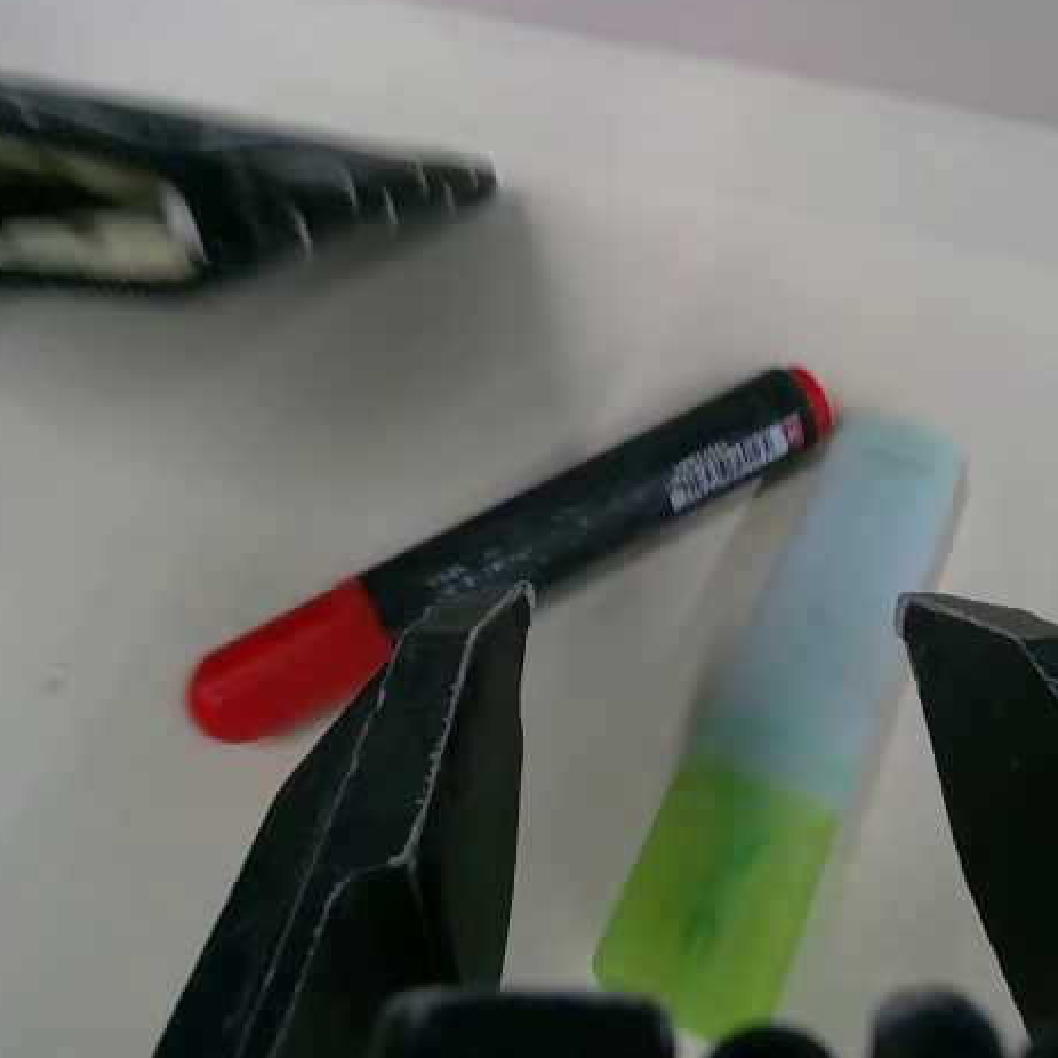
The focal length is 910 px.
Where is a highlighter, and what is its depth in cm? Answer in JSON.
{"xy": [702, 933], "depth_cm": 14.0}
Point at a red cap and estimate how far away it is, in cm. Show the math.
Location: (311, 654)
Opposite edges: (193, 719), (378, 624)
Size in the image = √((378 − 193)² + (719 − 624)²) = 208 px
True size ≈ 3.6 cm
Distance = focal length × true size ÷ size in the image = 910 × 3.6 ÷ 208 = 15.8 cm
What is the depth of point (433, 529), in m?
0.186
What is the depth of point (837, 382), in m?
0.202
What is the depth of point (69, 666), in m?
0.169
